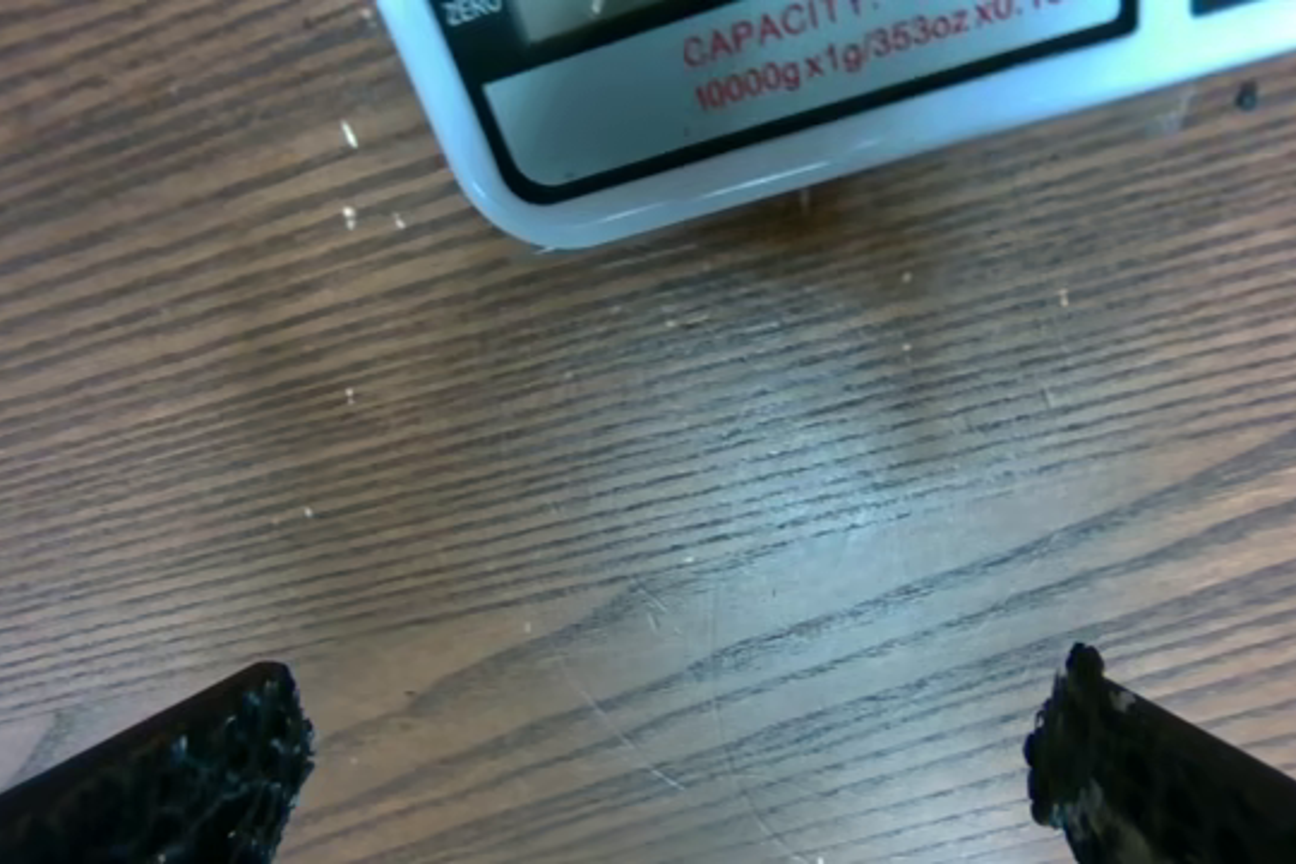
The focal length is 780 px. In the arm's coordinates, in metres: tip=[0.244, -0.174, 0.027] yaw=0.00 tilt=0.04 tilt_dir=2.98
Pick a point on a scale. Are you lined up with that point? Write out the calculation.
Scale: at (632, 111)
Spot straight below the gripper: (690, 539)
Offset right in the picture ≈ -0.006 m
Offset up in the picture ≈ 0.067 m
Picture right, in the arm's axes = (cos(yaw), sin(yaw)) = (cos(0.00), sin(0.00)) = (1.000, 0.000)
Picture up, in the arm's axes = (-sin(yaw), cos(yaw)) = (0.000, 1.000)
Move = offset right * picture right + offset up * picture up = -0.006 * (1.000, 0.000) + 0.067 * (0.000, 1.000) = (-0.006, 0.067) m
New position = tip + move = (0.244, -0.174) + (-0.006, 0.067) = (0.238, -0.107) m
Length of the move = sqrt((-0.006)^2 + 0.067^2) = 0.067 m
Lined up (within 0.02 m)? 0.067 >= 0.02, so no
